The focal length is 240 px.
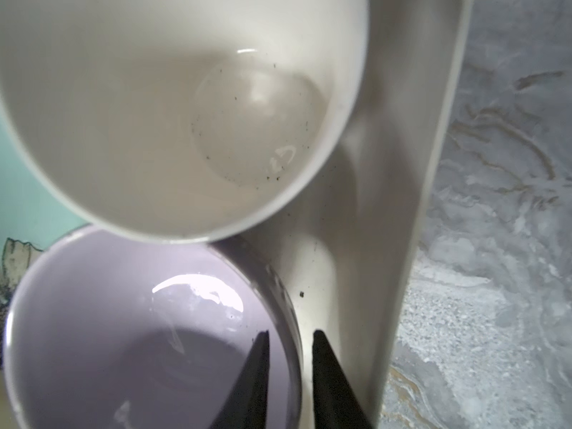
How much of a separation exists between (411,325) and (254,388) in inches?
4.59

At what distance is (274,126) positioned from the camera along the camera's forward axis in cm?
13.2

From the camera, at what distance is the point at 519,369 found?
141mm

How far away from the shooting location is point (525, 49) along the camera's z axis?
0.120m

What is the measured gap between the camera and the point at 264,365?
0.078m

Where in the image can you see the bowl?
(127, 334)

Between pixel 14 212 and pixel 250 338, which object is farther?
pixel 14 212

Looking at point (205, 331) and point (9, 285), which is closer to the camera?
point (205, 331)

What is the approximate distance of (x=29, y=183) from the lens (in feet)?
0.509

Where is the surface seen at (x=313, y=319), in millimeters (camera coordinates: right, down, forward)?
(17, 61, 151)

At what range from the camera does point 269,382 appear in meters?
0.116

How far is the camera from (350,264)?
144 millimetres

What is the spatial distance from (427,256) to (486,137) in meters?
0.069

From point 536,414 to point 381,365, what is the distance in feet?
0.308

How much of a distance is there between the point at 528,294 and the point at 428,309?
55 millimetres

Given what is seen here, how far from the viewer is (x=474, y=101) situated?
4.95 inches

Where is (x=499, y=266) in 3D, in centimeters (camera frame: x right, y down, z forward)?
(12.2, 2.8, 13.5)

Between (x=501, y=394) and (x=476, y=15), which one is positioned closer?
(x=476, y=15)
